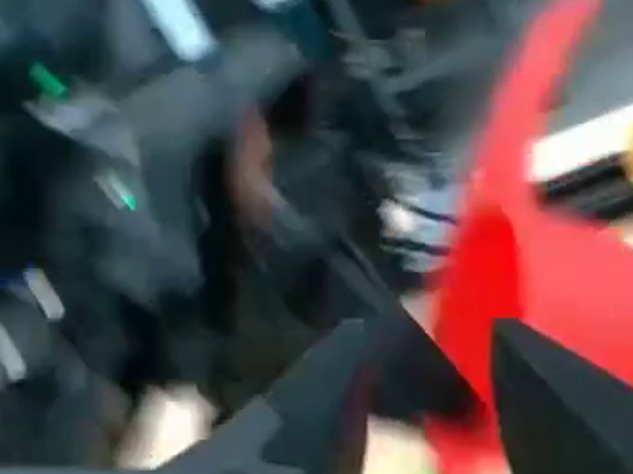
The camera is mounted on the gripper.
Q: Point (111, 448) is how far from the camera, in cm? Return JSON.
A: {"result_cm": 18.9}
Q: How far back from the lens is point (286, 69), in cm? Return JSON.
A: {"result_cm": 16.2}
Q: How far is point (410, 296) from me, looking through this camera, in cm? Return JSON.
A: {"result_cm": 54.0}
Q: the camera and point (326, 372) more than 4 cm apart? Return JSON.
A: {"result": true}
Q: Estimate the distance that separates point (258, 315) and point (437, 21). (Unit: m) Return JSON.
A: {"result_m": 3.334}
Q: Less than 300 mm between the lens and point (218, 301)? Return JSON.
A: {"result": true}
